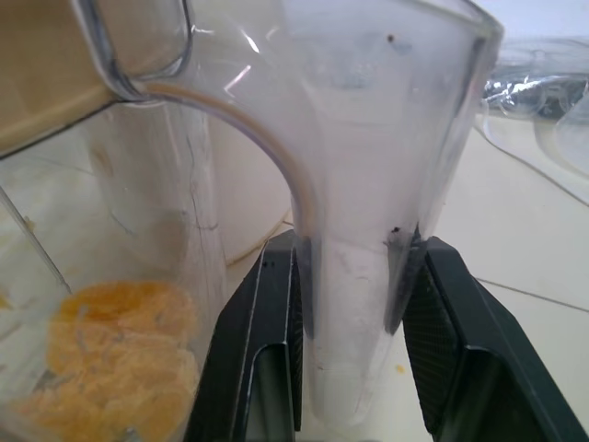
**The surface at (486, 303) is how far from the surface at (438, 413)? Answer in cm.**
2 cm

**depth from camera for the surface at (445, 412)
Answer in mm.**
64 mm

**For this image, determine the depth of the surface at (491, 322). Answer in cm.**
6 cm

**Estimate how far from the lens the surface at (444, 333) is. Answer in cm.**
6 cm

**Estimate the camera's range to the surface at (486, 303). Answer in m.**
0.07 m

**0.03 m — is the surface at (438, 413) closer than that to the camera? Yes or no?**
no

